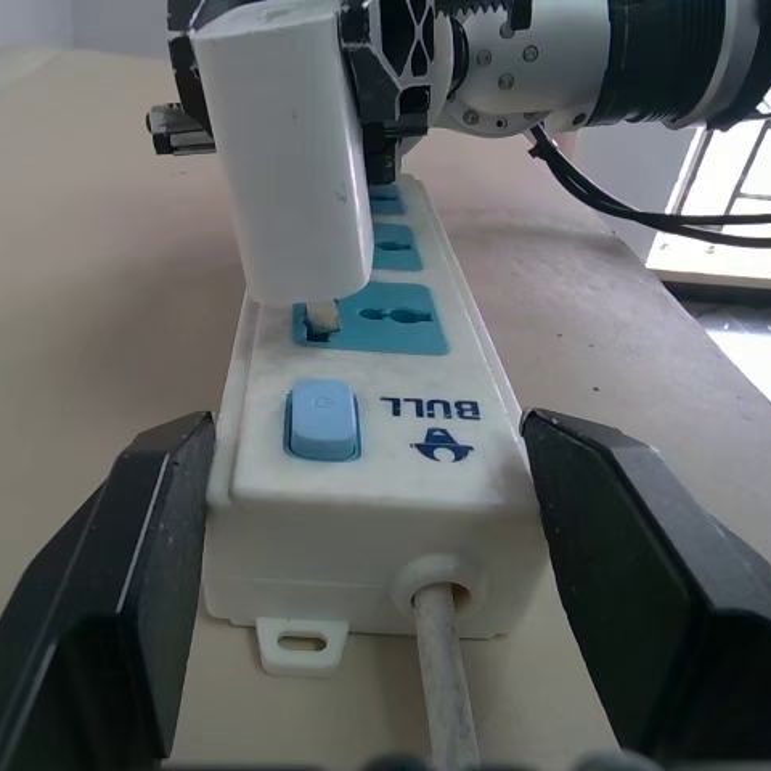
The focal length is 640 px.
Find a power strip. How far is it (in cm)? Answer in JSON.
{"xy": [357, 458], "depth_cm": 10.5}
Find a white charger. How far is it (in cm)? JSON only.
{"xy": [281, 153], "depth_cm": 9.4}
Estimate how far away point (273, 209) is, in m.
0.101
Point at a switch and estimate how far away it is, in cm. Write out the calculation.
Position in the image: (322, 423)
Edges: (285, 420), (358, 420)
Span in pixels = 358 − 285 = 73 px
Real span ≈ 1.3 cm
Depth = focal length × real span ÷ span in pixels = 640 × 1.3 ÷ 73 = 11.4 cm
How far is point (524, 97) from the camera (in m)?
0.239
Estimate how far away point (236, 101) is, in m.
0.091
